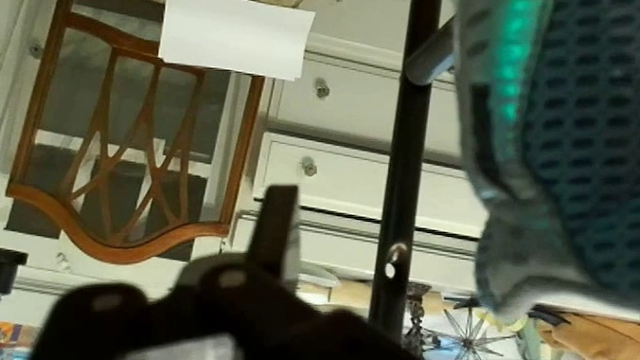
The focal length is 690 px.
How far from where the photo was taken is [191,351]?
0.380 feet

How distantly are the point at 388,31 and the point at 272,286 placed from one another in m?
1.587

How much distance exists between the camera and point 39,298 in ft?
4.604

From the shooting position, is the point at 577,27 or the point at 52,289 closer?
the point at 577,27

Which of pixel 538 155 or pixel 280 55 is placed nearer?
pixel 538 155

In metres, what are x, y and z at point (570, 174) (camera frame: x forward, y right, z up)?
(0.117, 0.043, 0.001)

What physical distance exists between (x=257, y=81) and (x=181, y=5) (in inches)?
10.46

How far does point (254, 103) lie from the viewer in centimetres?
151.9

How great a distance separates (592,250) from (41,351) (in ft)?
0.281

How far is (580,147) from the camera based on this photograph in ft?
0.382

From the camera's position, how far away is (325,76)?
1593mm

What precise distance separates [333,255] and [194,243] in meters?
0.292

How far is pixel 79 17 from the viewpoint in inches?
54.63

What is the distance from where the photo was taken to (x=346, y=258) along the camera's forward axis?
149.3 cm

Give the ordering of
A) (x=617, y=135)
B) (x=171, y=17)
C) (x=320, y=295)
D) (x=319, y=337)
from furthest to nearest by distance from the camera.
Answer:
(x=320, y=295) → (x=171, y=17) → (x=617, y=135) → (x=319, y=337)

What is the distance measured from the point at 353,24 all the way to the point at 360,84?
0.508 ft

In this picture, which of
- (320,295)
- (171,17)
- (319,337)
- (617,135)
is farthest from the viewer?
(320,295)

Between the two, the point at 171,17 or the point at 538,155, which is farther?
the point at 171,17

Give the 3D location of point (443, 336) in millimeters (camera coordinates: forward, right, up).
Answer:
(1794, 317, -399)

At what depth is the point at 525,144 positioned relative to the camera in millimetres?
120

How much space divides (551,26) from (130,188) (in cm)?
141.2

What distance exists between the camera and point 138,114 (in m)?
1.472

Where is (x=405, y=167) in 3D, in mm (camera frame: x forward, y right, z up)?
(302, 37, 6)
